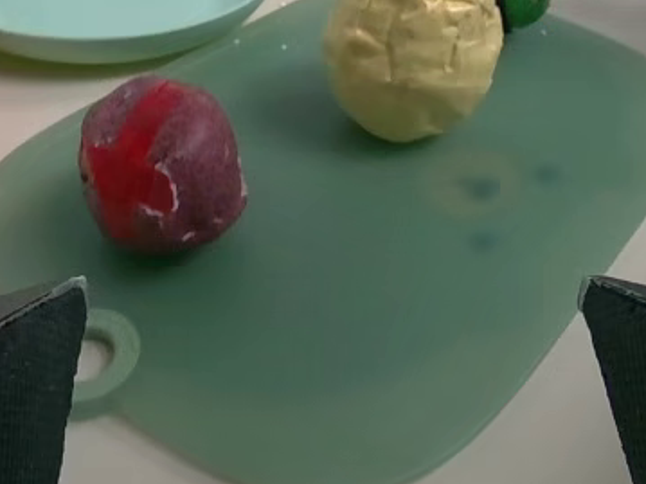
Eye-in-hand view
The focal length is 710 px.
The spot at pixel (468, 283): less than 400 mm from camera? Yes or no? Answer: yes
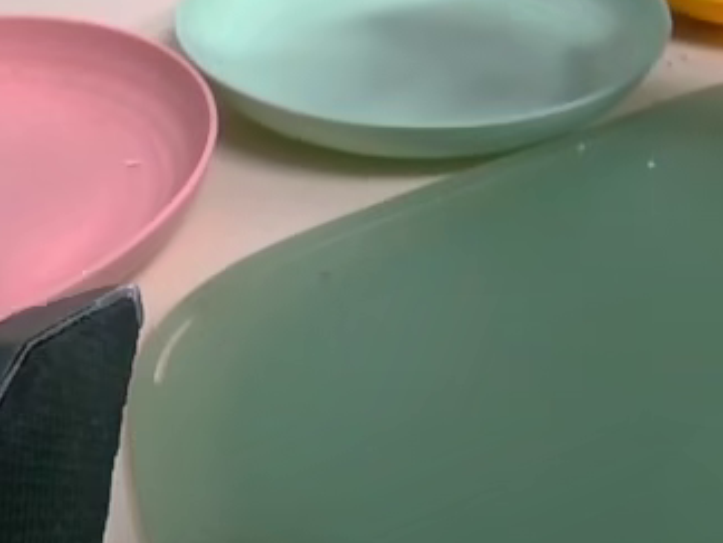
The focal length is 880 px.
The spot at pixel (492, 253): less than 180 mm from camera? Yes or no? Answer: no
